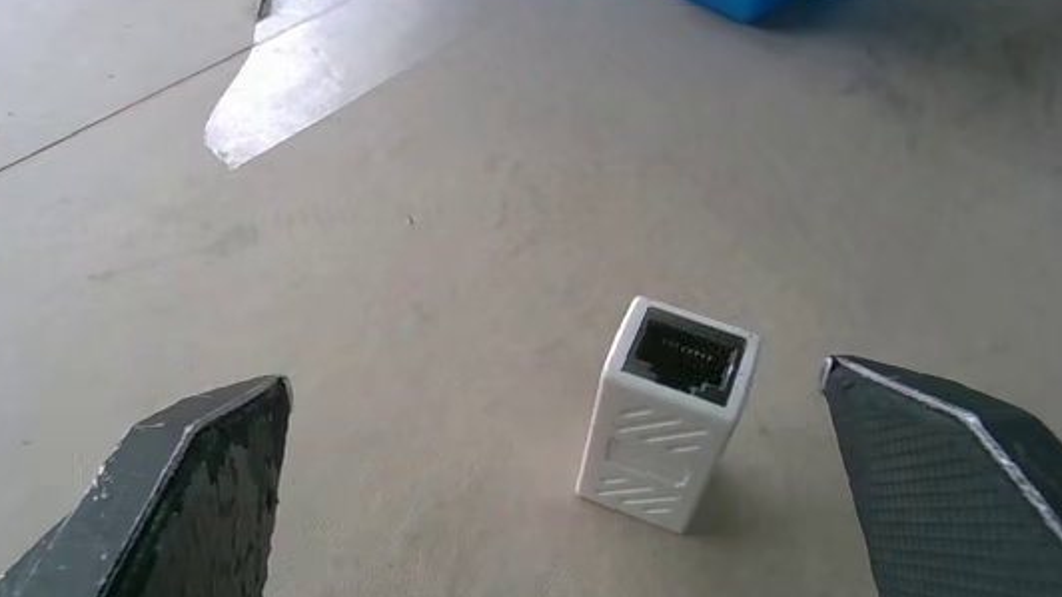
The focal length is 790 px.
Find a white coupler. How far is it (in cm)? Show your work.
Position in the image: (665, 414)
Edges: (598, 392), (730, 438)
Apparent span = sqrt((730 - 598)^2 + (438 - 392)^2) = 140 px
Actual span: about 2.0 cm
Depth = focal length * actual span / apparent span = 790 * 2.0 / 140 = 11.3 cm
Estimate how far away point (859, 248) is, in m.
0.176
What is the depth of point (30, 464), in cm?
14.5
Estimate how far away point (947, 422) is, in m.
0.074
